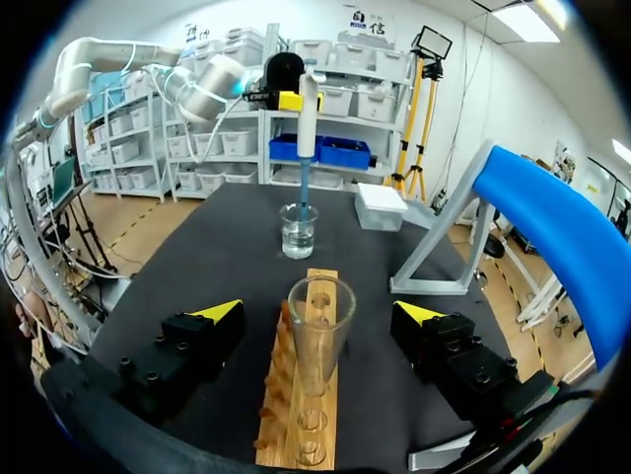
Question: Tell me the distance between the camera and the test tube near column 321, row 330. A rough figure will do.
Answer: 64 mm

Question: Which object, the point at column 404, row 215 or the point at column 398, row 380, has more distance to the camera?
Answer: the point at column 404, row 215

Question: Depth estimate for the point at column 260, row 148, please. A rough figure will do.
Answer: 1676 mm

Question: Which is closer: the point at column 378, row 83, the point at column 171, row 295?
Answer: the point at column 171, row 295

